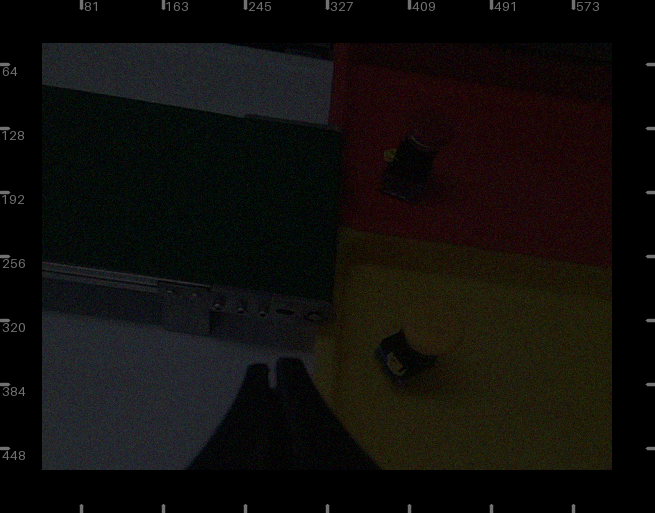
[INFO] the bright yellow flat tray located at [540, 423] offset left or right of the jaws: 18.2 cm right
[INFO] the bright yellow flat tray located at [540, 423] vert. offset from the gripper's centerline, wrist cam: 17.1 cm down
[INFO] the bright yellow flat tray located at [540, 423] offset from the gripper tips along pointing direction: 21.8 cm
